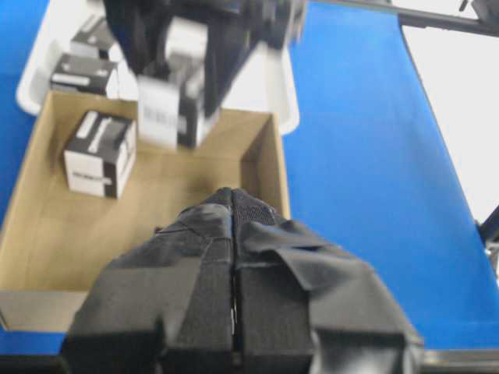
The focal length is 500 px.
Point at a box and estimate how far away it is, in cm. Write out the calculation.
Location: (101, 149)
Opposite edges: (91, 193), (108, 114)
Size in the image = sqrt((108 - 91)**2 + (193 - 114)**2) = 81 px
Real size ~ 7.7 cm
Distance = focal length * real size / size in the image = 500 * 7.7 / 81 = 47.5 cm
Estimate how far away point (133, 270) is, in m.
0.095
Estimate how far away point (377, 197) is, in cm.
52.9
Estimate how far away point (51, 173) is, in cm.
47.6
